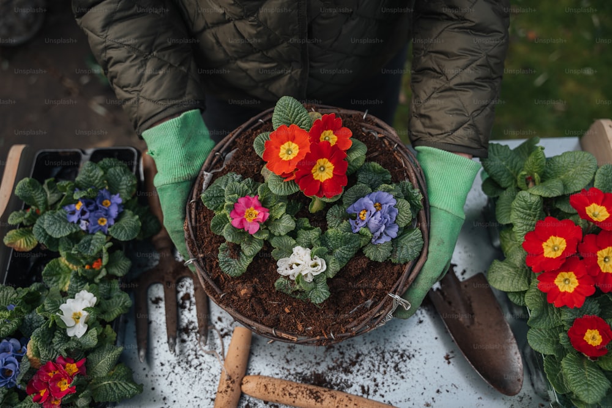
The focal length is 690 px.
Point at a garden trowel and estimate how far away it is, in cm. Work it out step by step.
Position in the image: (480, 330)
Opposite edges: (447, 273), (517, 392)
Size in the image = √((517 − 447)² + (392 − 273)²) = 138 px
True size ≈ 18.7 cm
Depth = focal length × true size / size in the image = 690 × 18.7 / 138 = 93.5 cm
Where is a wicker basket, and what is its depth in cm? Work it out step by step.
Position in the image: (376, 309)
Opposite edges: (186, 232), (427, 230)
Size in the image = √((427 − 186)² + (232 − 230)²) = 241 px
True size ≈ 29.4 cm
Depth = focal length × true size / size in the image = 690 × 29.4 / 241 = 84.2 cm
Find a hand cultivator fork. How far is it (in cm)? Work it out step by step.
Position in the image: (165, 278)
Opposite edges: (145, 153), (174, 351)
Size in the image = √((174 − 145)² + (351 − 153)²) = 200 px
True size ≈ 28.0 cm
Depth = focal length × true size / size in the image = 690 × 28.0 / 200 = 96.6 cm
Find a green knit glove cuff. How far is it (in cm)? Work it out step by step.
Position in the image: (179, 147)
Opposite edges: (158, 186), (198, 109)
Size in the image = √((198 − 158)² + (186 − 109)²) = 87 px
True size ≈ 11.2 cm
Depth = focal length × true size / size in the image = 690 × 11.2 / 87 = 88.8 cm
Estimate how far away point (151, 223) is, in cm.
97.3
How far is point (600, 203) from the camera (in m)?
0.845
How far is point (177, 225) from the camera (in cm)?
88.1
